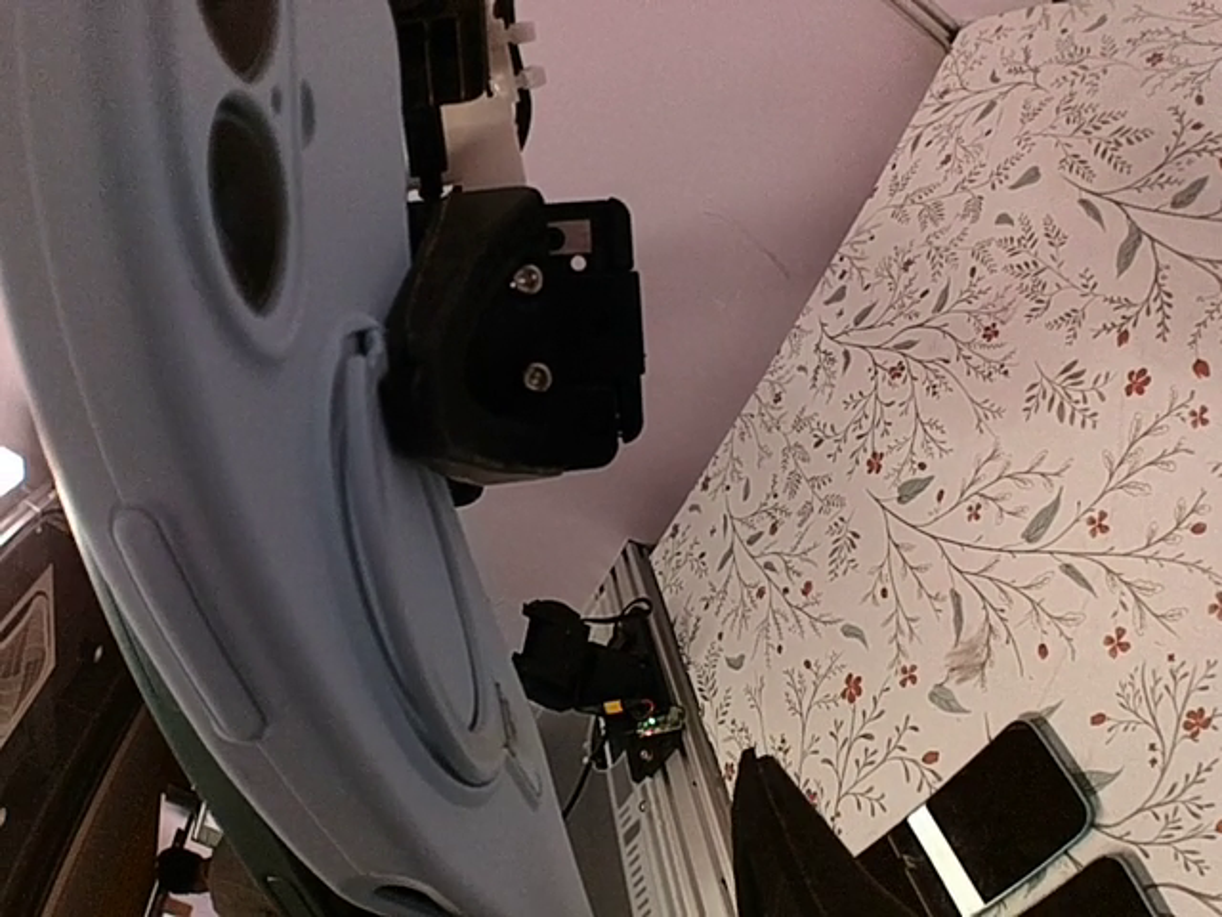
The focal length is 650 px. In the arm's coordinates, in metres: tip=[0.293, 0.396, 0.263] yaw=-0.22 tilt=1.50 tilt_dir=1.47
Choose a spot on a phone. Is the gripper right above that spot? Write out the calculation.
Phone: pixel (1012, 810)
Going straight down, the gripper lands at: (1164, 844)
Error right in the image ≈ -0.056 m
Error up in the image ≈ 0.054 m
Image right, in the arm's axes = (cos(yaw), sin(yaw)) = (cos(-0.22), sin(-0.22)) = (0.976, -0.218)
Image up, in the arm's axes = (-sin(yaw), cos(yaw)) = (0.218, 0.976)
Move = error right * image right + error up * image up = -0.056 * (0.976, -0.218) + 0.054 * (0.218, 0.976) = (-0.043, 0.065) m
New position = tip + move = (0.293, 0.396) + (-0.043, 0.065) = (0.250, 0.461) m
Length of the move = sqrt((-0.043)^2 + 0.065^2) = 0.078 m
Lined up (within 0.02 m)? 0.078 >= 0.02, so no
